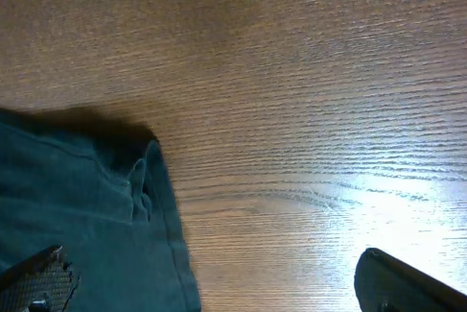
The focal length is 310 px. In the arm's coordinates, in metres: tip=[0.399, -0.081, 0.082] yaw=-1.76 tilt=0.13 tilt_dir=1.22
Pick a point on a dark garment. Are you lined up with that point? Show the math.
Dark garment: at (22, 187)
Where the gripper would land: (233, 147)
Error right in the picture ≈ -0.142 m
Error up in the picture ≈ -0.038 m
Picture right, in the arm's axes = (cos(yaw), sin(yaw)) = (cos(-1.76), sin(-1.76)) = (-0.188, -0.982)
Picture up, in the arm's axes = (-sin(yaw), cos(yaw)) = (0.982, -0.188)
Move = error right * picture right + error up * picture up = -0.142 * (-0.188, -0.982) + (-0.038) * (0.982, -0.188) = (-0.011, 0.147) m
Target = tip + move = (0.399, -0.081) + (-0.011, 0.147) = (0.388, 0.066) m
Length of the move = sqrt((-0.011)^2 + 0.147^2) = 0.147 m
Lined up (within 0.02 m)? 0.147 >= 0.02, so no
